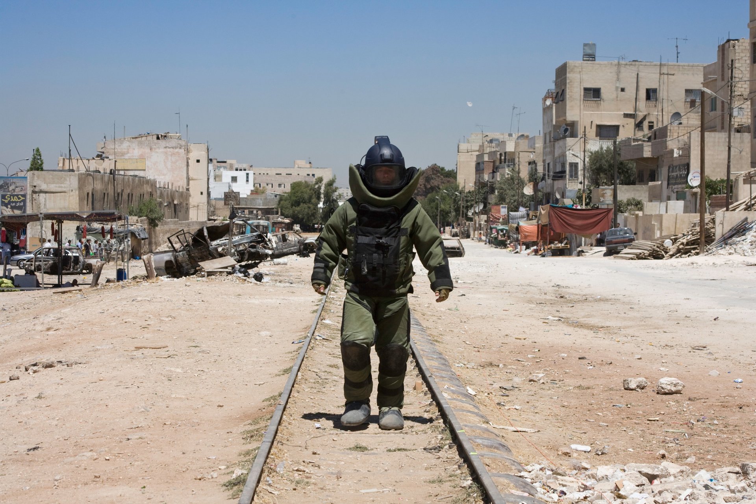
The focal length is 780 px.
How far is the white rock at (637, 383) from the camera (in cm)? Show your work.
Opposite edges: (622, 384), (648, 383)
Physical size: about 29.1 cm
Apparent size = sqrt((648 - 622)^2 + (384 - 383)^2) = 26 px
Depth = focal length * physical size / apparent size = 780 * 29.1 / 26 = 873.0 cm
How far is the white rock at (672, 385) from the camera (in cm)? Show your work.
Opposite edges: (656, 385), (684, 385)
Physical size: about 30.3 cm
Apparent size = 684 - 656 = 28 px
Depth = focal length * physical size / apparent size = 780 * 30.3 / 28 = 844.1 cm
